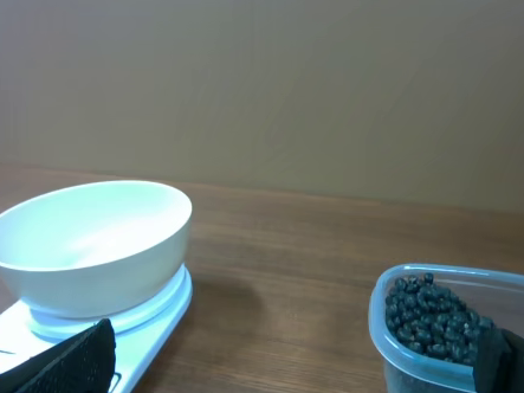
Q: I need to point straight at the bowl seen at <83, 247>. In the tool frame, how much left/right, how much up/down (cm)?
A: 22.5 centimeters left, then 13.1 centimeters down
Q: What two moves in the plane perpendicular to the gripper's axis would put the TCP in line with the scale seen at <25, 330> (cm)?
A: 23.2 centimeters left, then 15.6 centimeters down
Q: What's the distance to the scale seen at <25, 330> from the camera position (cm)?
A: Around 31.7 centimeters
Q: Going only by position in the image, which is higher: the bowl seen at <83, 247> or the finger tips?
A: The bowl seen at <83, 247>
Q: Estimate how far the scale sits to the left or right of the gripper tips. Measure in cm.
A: 23.2 centimeters left
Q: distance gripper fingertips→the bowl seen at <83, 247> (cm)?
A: Around 37.1 centimeters
